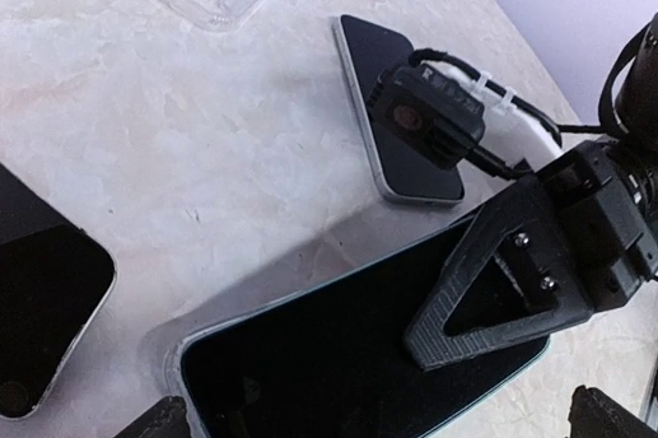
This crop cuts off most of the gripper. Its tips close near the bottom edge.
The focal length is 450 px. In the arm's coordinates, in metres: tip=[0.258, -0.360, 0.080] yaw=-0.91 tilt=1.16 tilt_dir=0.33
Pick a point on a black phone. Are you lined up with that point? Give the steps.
Black phone: at (306, 391)
Where the gripper would land if it went straight down: (272, 436)
Gap right in the image ~ 0.009 m
Gap up in the image ~ 0.017 m
Image right, in the arm's axes = (cos(yaw), sin(yaw)) = (cos(-0.91), sin(-0.91)) = (0.614, -0.790)
Image up, in the arm's axes = (-sin(yaw), cos(yaw)) = (0.790, 0.614)
Move = gap right * image right + gap up * image up = 0.009 * (0.614, -0.790) + 0.017 * (0.790, 0.614) = (0.019, 0.003) m
Target = tip + move = (0.258, -0.360) + (0.019, 0.003) = (0.277, -0.357) m
Distance to move = sqrt(0.019**2 + 0.003**2) = 0.019 m
Lined up (within 0.02 m)? 0.019 < 0.02, so yes
